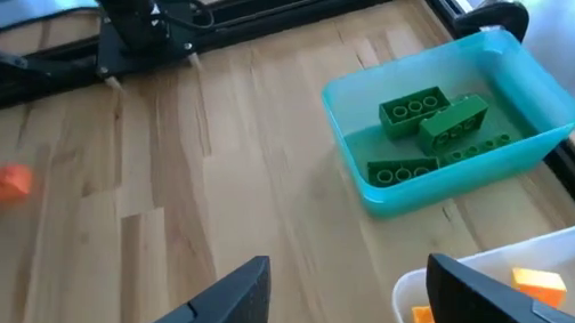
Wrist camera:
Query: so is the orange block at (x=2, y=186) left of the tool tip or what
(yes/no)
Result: yes
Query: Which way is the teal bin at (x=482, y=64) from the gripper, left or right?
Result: right
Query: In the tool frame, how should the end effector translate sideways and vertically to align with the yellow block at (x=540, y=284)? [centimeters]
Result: right: 14.5 centimeters, then down: 8.6 centimeters
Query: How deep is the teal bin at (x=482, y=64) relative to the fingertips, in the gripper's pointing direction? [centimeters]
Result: ~31.2 centimeters
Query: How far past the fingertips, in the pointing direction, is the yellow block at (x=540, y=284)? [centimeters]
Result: ~12.6 centimeters
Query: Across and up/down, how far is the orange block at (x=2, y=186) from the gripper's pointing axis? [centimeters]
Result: left: 33.9 centimeters, then down: 5.8 centimeters
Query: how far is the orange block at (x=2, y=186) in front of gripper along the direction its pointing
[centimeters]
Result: ~26.7 centimeters
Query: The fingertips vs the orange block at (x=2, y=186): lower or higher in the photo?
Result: lower
